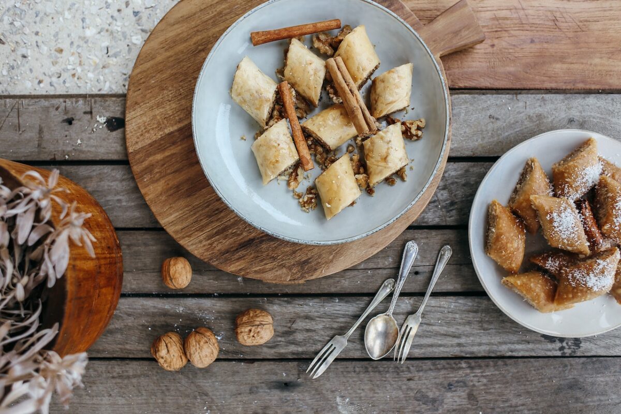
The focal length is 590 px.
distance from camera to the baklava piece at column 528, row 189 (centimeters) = 59.6
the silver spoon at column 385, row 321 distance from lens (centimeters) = 63.2
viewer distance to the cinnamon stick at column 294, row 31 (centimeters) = 58.9
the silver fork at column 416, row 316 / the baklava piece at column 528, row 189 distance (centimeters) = 17.8
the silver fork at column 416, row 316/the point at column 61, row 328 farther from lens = silver fork at column 416, row 316
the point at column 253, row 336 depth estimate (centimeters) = 60.9
